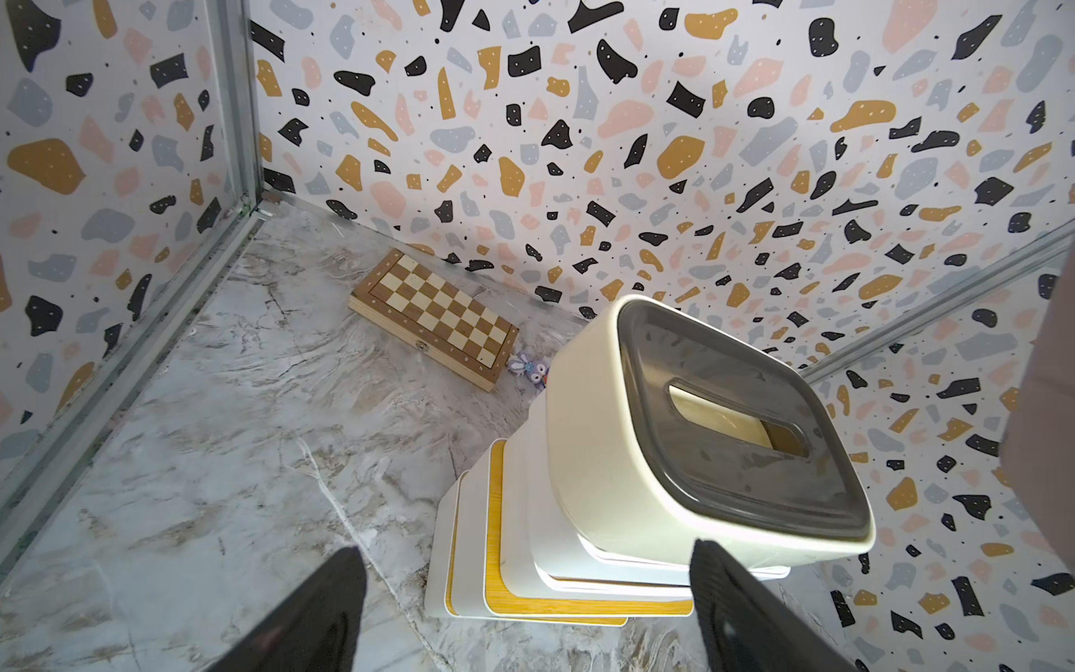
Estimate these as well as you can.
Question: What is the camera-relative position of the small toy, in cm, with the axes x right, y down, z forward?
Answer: [-0.4, 3.2, 62.1]

